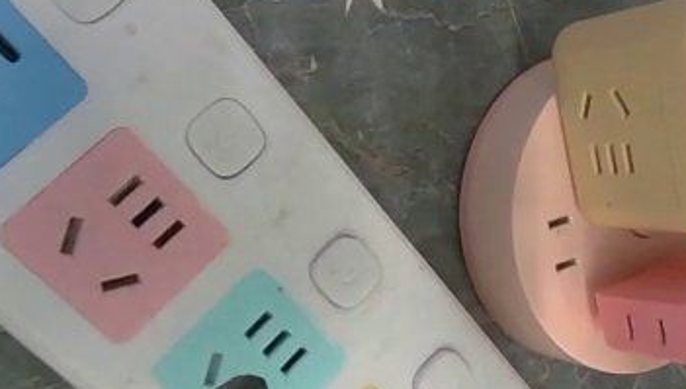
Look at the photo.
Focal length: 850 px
Question: I need the actual distance from the white power strip @ (159,239) to the round socket @ (513,212), not the on-screen one. In inches, please. Use a full sentence.
Answer: Measured point to point, the white power strip @ (159,239) and the round socket @ (513,212) are 3.7 in apart.

Question: Out of the white power strip @ (159,239) and point (591,206), which one is the farther away? Use a full sentence.
Answer: Of the white power strip @ (159,239) and point (591,206), the one with the larger depth is point (591,206).

Question: Camera distance of the round socket @ (513,212) in inches? Use a full sentence.
Answer: The round socket @ (513,212) lies at roughly 9.0 in from the camera.

Question: Where along the depth axis is point (552,335), counting from the camera in inches? Use a full sentence.
Answer: As far as I can tell, point (552,335) is 9.2 in from the camera.

Question: Calculate the distance from point (40,388) to point (337,346). In inches, please. Use a full sentence.
Answer: The distance separating point (40,388) and point (337,346) is roughly 2.8 in.

